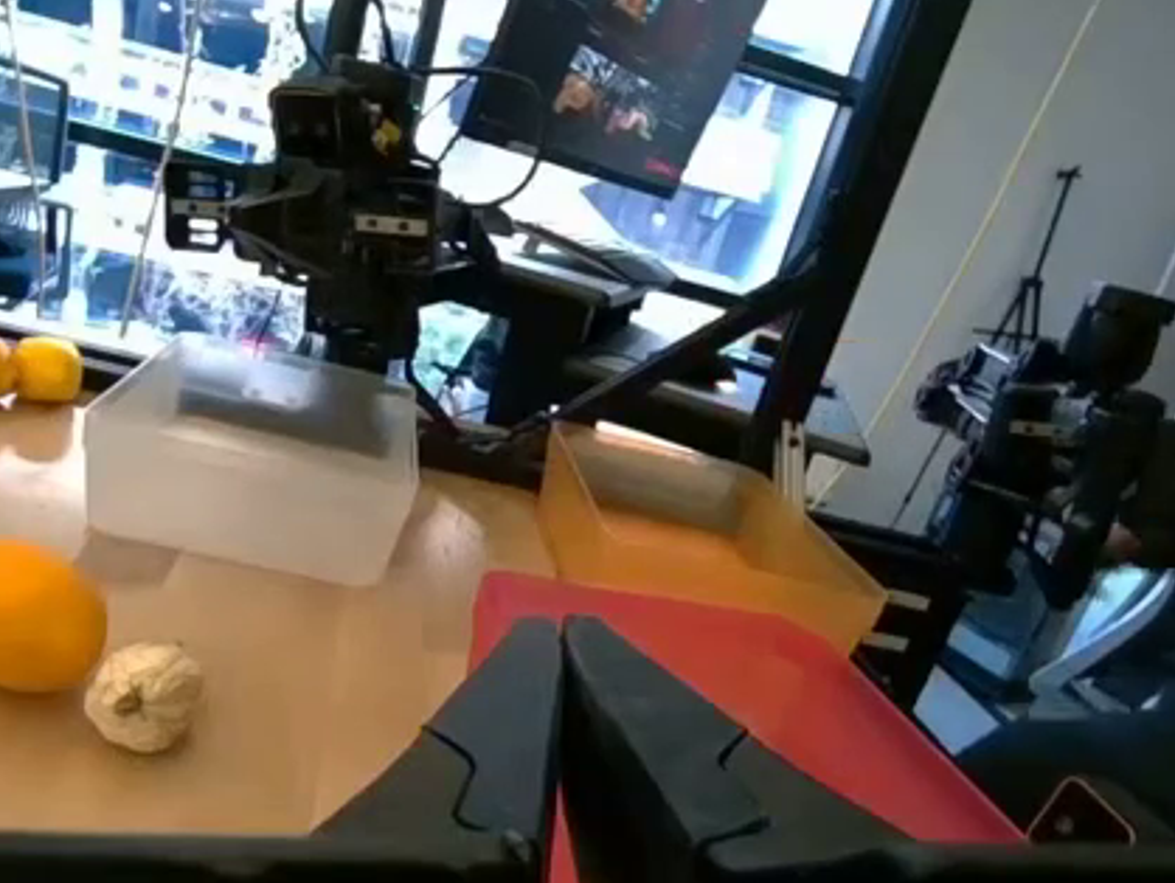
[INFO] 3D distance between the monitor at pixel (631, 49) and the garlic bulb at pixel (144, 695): 105.0 centimetres
